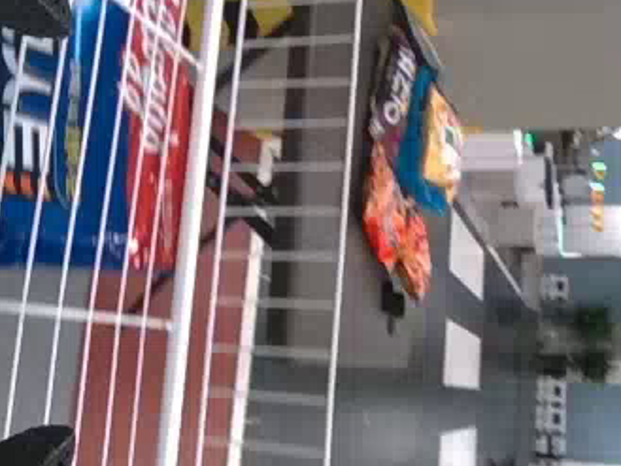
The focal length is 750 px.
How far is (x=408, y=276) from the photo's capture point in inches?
59.14

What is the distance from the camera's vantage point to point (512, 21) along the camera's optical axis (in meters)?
1.661

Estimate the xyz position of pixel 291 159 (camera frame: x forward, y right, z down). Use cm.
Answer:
(110.5, -2.6, -10.9)

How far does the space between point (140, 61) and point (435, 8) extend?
4.503 feet

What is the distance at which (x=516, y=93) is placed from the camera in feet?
6.653

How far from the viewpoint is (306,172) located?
110.4 cm

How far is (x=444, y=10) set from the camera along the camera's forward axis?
1.678m

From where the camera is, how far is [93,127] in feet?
1.372

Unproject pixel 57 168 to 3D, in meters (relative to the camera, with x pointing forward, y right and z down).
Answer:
(0.408, -0.134, -0.034)

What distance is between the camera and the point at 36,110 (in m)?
0.398

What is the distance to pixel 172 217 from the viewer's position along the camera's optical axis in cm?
46.6

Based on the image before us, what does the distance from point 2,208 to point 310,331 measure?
0.779 m

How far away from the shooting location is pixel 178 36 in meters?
0.455

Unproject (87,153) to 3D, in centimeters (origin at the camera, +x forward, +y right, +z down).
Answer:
(41.7, -12.1, -4.4)

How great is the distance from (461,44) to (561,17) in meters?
0.258
